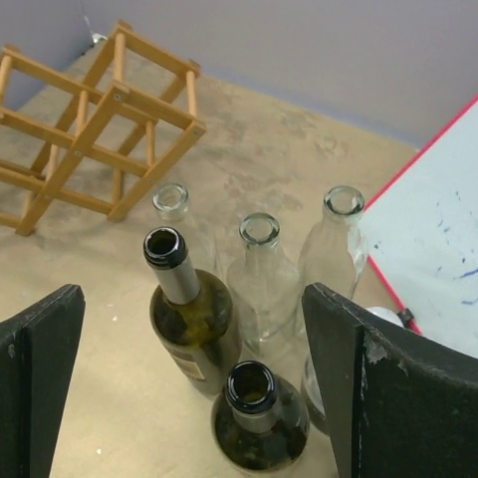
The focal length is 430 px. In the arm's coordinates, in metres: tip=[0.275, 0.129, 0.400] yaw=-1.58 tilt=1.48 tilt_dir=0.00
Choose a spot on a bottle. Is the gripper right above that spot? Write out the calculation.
Bottle: at (193, 313)
Going straight down, the gripper lands at: (227, 377)
Error right in the picture ≈ -0.034 m
Error up in the picture ≈ 0.077 m
Picture right, in the arm's axes = (cos(yaw), sin(yaw)) = (cos(-1.58), sin(-1.58)) = (-0.009, -1.000)
Picture up, in the arm's axes = (-sin(yaw), cos(yaw)) = (1.000, -0.009)
Move = error right × picture right + error up × picture up = -0.034 × (-0.009, -1.000) + 0.077 × (1.000, -0.009) = (0.077, 0.033) m
Target = tip + move = (0.275, 0.129) + (0.077, 0.033) = (0.352, 0.162) m
Distance to move = √(0.077² + 0.033²) = 0.084 m
Lined up (within 0.02 m)? 0.084 ≥ 0.02, so no
